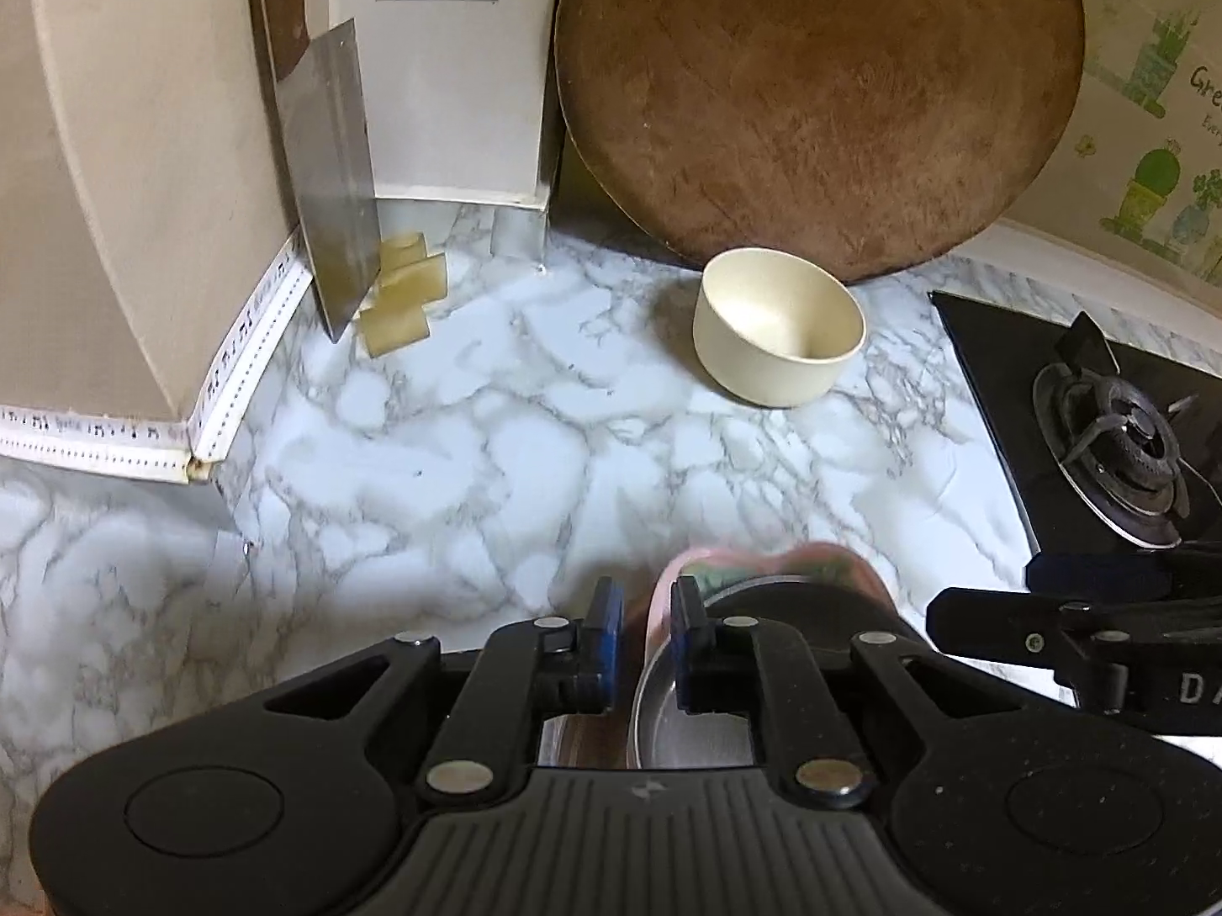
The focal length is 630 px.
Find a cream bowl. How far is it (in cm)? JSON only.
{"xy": [780, 326], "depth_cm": 45.8}
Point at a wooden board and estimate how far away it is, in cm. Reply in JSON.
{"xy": [837, 71], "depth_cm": 34.7}
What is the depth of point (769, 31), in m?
0.32
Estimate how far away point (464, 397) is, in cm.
37.3
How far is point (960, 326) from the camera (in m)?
0.52
